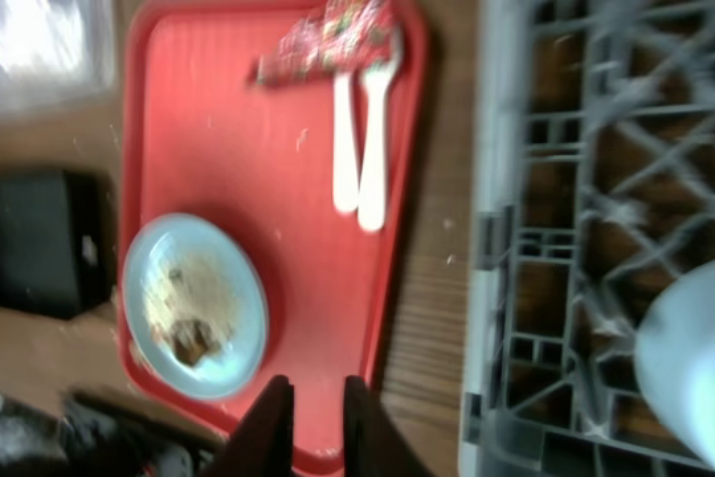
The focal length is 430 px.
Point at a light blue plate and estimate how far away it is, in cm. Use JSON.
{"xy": [178, 236], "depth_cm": 42.5}
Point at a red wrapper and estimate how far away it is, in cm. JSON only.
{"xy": [339, 40], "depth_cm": 31.8}
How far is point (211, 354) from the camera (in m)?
0.426
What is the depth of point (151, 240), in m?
0.436
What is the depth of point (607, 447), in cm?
27.0
